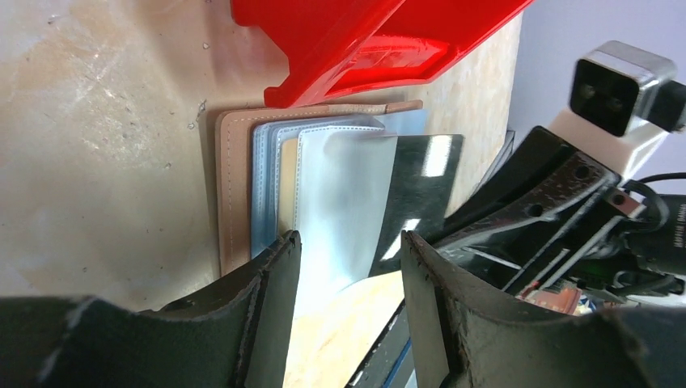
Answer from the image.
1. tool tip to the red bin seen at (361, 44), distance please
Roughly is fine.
About 8cm
